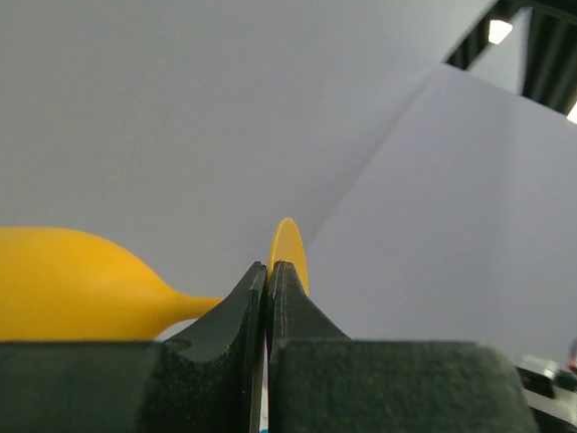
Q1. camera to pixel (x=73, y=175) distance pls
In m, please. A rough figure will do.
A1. 0.47 m

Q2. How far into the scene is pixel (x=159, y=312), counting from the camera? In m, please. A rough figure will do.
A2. 0.18 m

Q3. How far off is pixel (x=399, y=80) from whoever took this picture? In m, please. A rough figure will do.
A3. 0.95 m

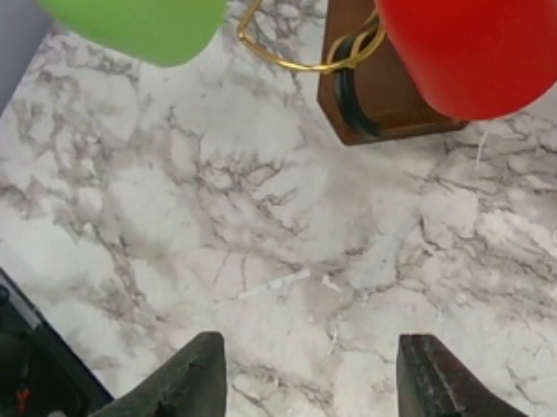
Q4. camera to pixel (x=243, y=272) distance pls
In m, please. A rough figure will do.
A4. 0.54 m

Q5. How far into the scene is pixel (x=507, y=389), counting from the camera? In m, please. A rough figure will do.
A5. 0.40 m

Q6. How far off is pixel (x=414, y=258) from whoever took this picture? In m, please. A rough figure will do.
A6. 0.46 m

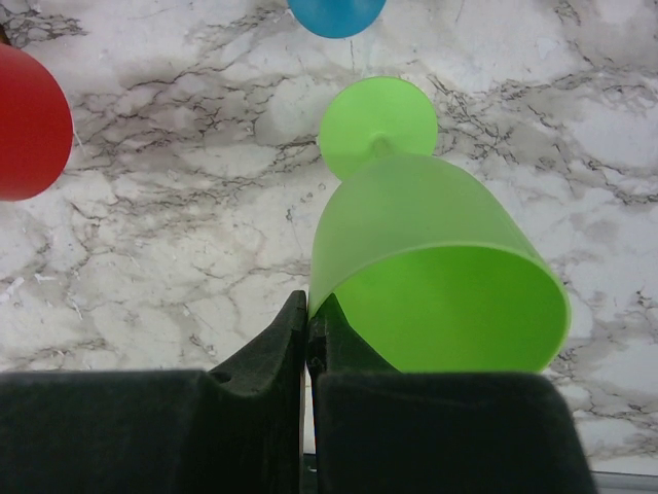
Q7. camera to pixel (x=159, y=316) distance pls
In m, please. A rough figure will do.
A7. 0.37 m

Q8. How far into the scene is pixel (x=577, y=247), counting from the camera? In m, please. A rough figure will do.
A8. 0.34 m

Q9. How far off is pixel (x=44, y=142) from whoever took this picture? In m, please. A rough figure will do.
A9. 0.20 m

